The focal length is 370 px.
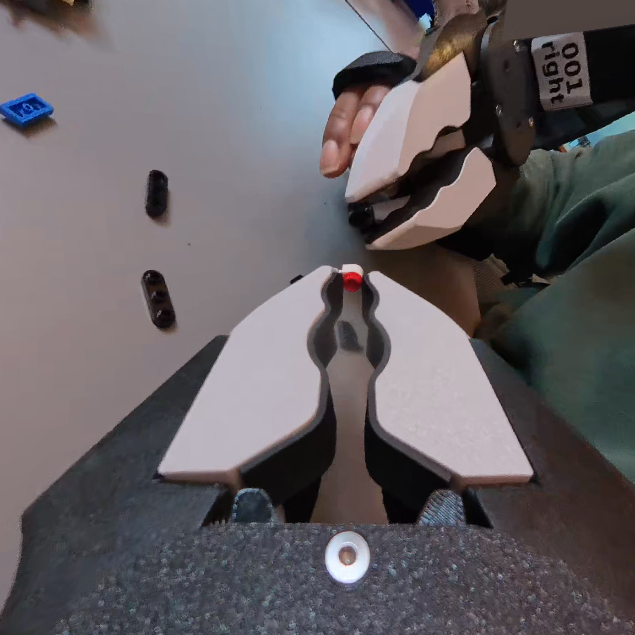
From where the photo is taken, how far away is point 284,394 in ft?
0.261

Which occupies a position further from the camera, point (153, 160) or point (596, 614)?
point (153, 160)

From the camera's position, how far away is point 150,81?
203 mm

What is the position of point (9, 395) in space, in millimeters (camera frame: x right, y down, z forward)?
(-85, 21, 114)

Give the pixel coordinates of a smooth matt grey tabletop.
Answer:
(210,62)

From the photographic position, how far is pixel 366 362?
210 millimetres

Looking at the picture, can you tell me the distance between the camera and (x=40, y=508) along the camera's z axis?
106 mm

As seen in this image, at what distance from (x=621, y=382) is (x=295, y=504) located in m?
0.203

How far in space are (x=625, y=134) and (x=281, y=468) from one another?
0.442m

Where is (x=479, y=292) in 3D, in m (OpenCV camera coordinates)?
(0.173, -0.028, 0.373)

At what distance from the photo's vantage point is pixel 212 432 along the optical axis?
0.073m

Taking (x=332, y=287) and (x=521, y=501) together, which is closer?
(x=521, y=501)

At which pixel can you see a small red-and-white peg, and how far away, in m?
(351, 278), 0.135 m

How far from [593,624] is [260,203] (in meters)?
0.210

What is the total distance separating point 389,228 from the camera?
15.0 centimetres

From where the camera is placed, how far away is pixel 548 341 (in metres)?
0.250

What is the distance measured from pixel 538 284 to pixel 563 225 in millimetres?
62

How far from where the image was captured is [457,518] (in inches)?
2.21

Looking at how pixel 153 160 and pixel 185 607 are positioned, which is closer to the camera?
pixel 185 607
